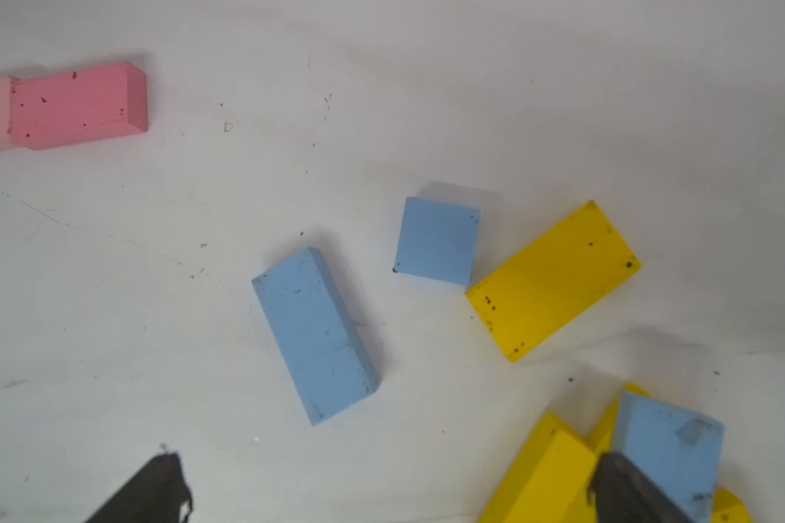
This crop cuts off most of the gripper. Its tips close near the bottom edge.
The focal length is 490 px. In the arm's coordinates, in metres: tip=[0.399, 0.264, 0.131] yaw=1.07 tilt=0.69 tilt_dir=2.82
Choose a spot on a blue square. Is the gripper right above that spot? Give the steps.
Blue square: pixel (436, 240)
Spot straight below the gripper: (424, 400)
Gap right in the picture ≈ 0.006 m
Gap up in the picture ≈ 0.060 m
Picture right, in the arm's axes = (cos(yaw), sin(yaw)) = (cos(1.07), sin(1.07)) = (0.480, 0.877)
Picture up, in the arm's axes = (-sin(yaw), cos(yaw)) = (-0.877, 0.480)
Move = gap right · picture right + gap up · picture up = 0.006 · (0.480, 0.877) + 0.060 · (-0.877, 0.480) = (-0.050, 0.034) m
Target = tip + move = (0.399, 0.264) + (-0.050, 0.034) = (0.349, 0.298) m
Length of the move = √((-0.050)² + 0.034²) = 0.060 m
Lined up (within 0.02 m)? 0.060 ≥ 0.02, so no
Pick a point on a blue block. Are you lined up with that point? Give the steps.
Blue block: pixel (669, 447)
Spot straight below the gripper: (424, 400)
Gap right in the picture ≈ 0.083 m
Gap up in the picture ≈ -0.007 m
Picture right, in the arm's axes = (cos(yaw), sin(yaw)) = (cos(1.07), sin(1.07)) = (0.480, 0.877)
Picture up, in the arm's axes = (-sin(yaw), cos(yaw)) = (-0.877, 0.480)
Move = gap right · picture right + gap up · picture up = 0.083 · (0.480, 0.877) + (-0.007) · (-0.877, 0.480) = (0.046, 0.069) m
Target = tip + move = (0.399, 0.264) + (0.046, 0.069) = (0.445, 0.333) m
Length of the move = √(0.046² + 0.069²) = 0.083 m
Lined up (within 0.02 m)? 0.083 ≥ 0.02, so no
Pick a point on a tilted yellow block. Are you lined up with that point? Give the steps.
Tilted yellow block: pixel (527, 510)
Spot straight below the gripper: (424, 400)
Gap right in the picture ≈ 0.035 m
Gap up in the picture ≈ -0.027 m
Picture right, in the arm's axes = (cos(yaw), sin(yaw)) = (cos(1.07), sin(1.07)) = (0.480, 0.877)
Picture up, in the arm's axes = (-sin(yaw), cos(yaw)) = (-0.877, 0.480)
Move = gap right · picture right + gap up · picture up = 0.035 · (0.480, 0.877) + (-0.027) · (-0.877, 0.480) = (0.040, 0.018) m
Target = tip + move = (0.399, 0.264) + (0.040, 0.018) = (0.439, 0.282) m
Length of the move = √(0.040² + 0.018²) = 0.044 m
Lined up (within 0.02 m)? 0.044 ≥ 0.02, so no
